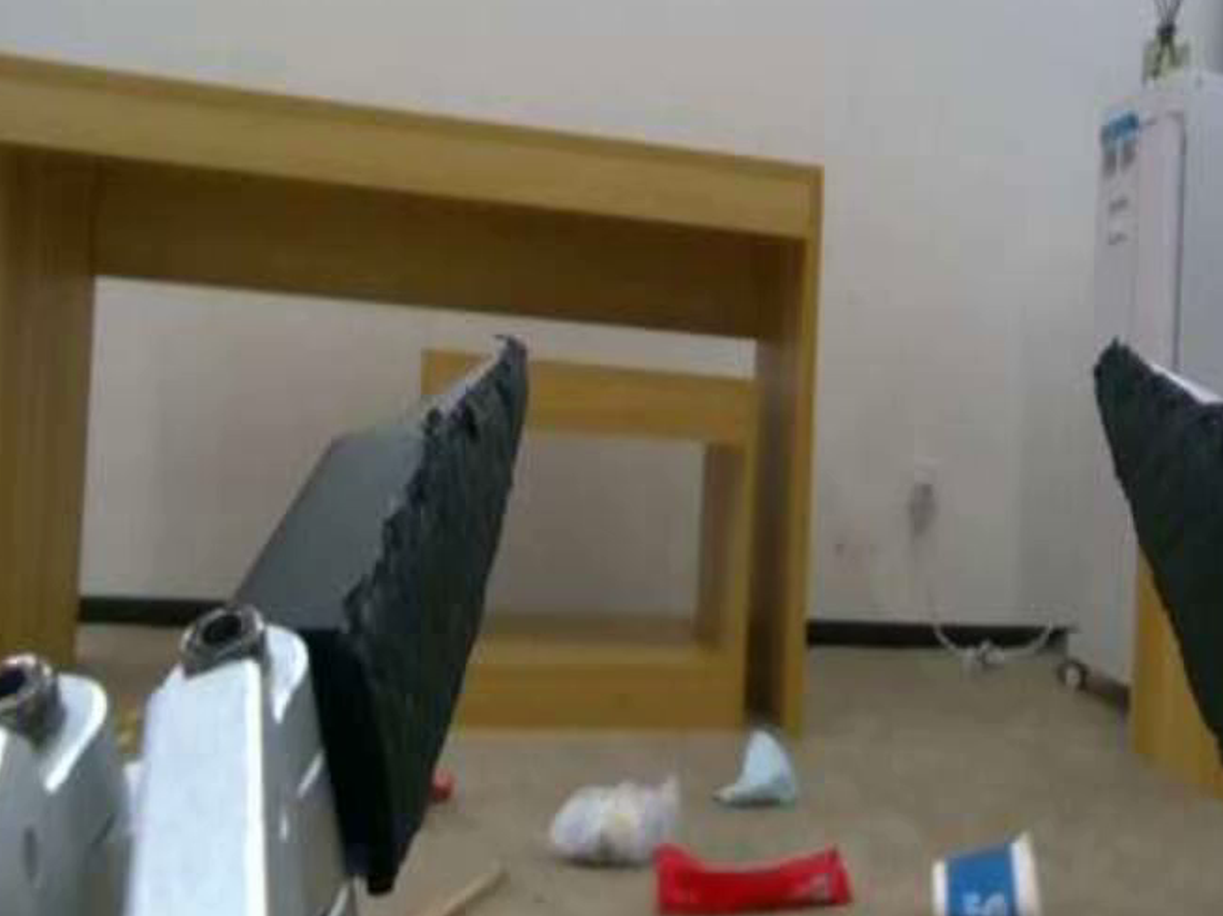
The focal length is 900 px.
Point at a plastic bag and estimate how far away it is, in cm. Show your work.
Position in the image: (606, 827)
Edge pixels: (552, 821), (677, 821)
Size in pixels = 677 - 552 = 125 px
Actual size ≈ 15.2 cm
Depth = focal length × actual size / size in pixels = 900 × 15.2 / 125 = 109.4 cm
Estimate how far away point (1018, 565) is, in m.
2.380
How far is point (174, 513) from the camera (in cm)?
195.3
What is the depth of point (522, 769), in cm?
135.6
